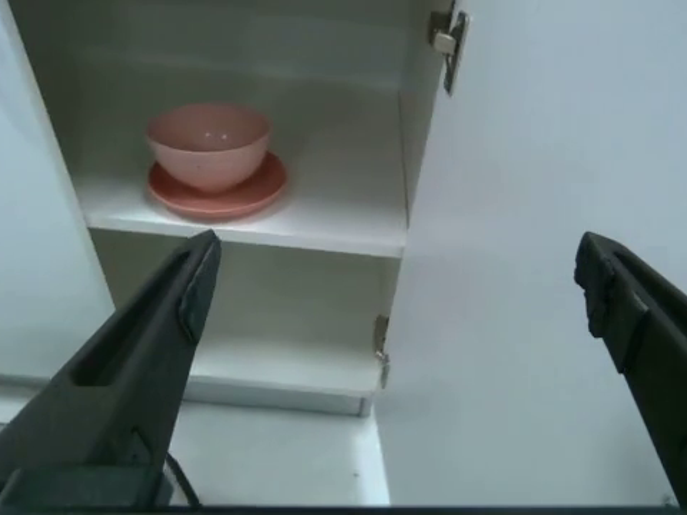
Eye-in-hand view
Operator: What's the distance from my viewpoint to pixel x=75, y=448 (m)? Leave out the unit.
Robot: 0.066
Operator: Which is the more distant of pixel x=402, y=255 and pixel x=530, y=135?
Robot: pixel x=402, y=255
Operator: Of the two, pixel x=448, y=190 and pixel x=153, y=434, which one is farther back?
Robot: pixel x=448, y=190
Operator: Tell me the distance between the camera and pixel x=261, y=40. Report lengths in m. Leave out the unit.
Robot: 0.831
Operator: What's the depth of pixel x=620, y=482 in this frame (m)? Leave out the unit.
Robot: 0.188
Operator: I'm wondering how far pixel x=153, y=434 is from pixel x=75, y=448. Report lengths in m. Leave out the unit.
Robot: 0.021
